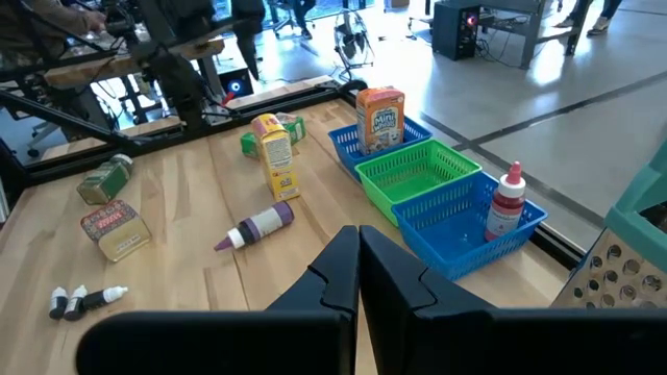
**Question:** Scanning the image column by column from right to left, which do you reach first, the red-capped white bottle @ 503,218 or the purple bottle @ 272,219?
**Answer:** the red-capped white bottle

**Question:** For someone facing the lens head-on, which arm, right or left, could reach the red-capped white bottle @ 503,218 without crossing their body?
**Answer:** left

